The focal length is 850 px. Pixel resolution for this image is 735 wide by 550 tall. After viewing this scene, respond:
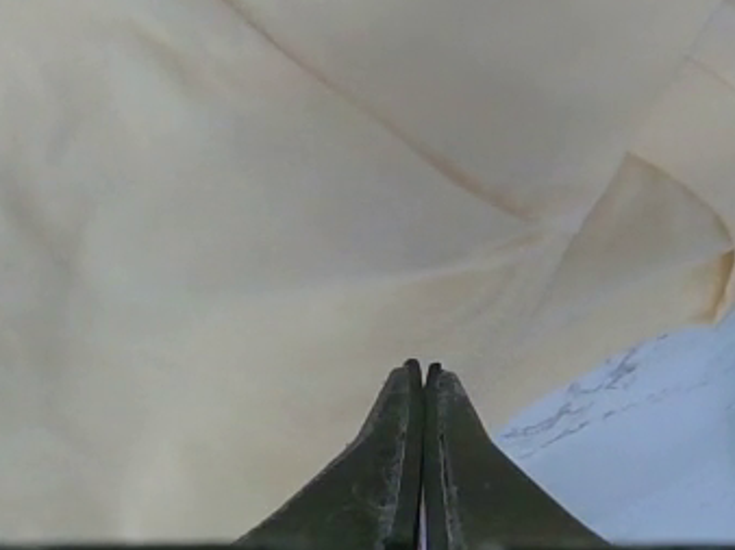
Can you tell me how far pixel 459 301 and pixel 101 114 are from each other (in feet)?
0.271

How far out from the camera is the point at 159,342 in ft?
0.580

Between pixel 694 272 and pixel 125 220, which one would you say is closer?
pixel 125 220

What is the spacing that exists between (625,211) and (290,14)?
0.295 feet

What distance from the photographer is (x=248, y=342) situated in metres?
0.182

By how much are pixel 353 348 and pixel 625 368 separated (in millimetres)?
96

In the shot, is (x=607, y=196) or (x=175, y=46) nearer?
(x=175, y=46)

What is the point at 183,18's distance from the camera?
146mm

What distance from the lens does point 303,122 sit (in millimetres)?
159

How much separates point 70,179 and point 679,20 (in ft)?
0.411

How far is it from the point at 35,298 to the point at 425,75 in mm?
85

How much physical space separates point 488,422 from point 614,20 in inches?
4.56

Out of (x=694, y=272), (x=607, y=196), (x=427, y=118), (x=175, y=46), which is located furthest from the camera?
(x=694, y=272)

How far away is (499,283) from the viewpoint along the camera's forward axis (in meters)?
0.186

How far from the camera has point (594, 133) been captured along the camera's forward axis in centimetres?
17.7

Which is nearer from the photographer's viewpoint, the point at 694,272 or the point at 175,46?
the point at 175,46

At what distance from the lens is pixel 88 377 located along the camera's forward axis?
0.578ft

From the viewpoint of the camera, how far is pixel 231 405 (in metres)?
0.189

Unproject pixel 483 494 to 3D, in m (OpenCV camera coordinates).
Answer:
(0.012, 0.023, 0.089)

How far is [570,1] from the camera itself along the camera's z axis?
0.165 m

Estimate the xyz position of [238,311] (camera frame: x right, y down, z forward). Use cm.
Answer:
(-2.6, 0.8, 17.7)

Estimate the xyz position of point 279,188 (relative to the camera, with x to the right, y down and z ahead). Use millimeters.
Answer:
(-17, -17, 164)

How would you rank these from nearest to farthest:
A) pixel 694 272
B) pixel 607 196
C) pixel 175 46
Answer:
1. pixel 175 46
2. pixel 607 196
3. pixel 694 272
